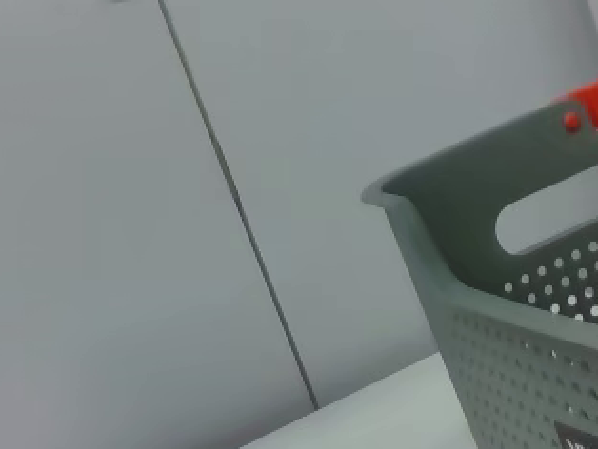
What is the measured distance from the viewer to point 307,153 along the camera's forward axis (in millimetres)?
865

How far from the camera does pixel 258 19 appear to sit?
844mm

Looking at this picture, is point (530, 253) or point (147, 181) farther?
point (147, 181)

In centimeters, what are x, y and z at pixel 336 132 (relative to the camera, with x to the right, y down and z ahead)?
(2.8, -6.9, 87.0)

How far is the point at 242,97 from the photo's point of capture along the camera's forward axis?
0.846 meters

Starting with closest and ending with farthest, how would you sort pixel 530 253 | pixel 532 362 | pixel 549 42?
1. pixel 532 362
2. pixel 530 253
3. pixel 549 42

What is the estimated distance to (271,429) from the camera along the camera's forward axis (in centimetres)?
87.2

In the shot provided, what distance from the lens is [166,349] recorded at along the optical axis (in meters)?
0.844

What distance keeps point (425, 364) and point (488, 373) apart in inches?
15.94

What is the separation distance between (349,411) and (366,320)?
85mm

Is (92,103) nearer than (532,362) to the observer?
No

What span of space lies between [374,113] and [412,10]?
0.082 metres

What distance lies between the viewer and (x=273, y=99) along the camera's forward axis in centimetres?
85.3

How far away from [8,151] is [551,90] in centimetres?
42.0

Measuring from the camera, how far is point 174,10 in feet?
2.704

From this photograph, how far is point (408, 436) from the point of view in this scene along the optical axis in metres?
0.755

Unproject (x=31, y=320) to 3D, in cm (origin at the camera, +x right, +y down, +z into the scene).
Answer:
(-19.0, 6.9, 81.2)

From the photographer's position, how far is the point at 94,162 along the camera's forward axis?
81.7 centimetres

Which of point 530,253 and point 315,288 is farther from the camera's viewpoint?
point 315,288

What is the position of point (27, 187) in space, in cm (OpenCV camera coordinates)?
(-19.1, -2.6, 80.4)

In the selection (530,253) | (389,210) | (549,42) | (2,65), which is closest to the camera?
(389,210)

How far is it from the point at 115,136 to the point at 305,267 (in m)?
0.175

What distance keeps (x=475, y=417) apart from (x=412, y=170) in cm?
12.2
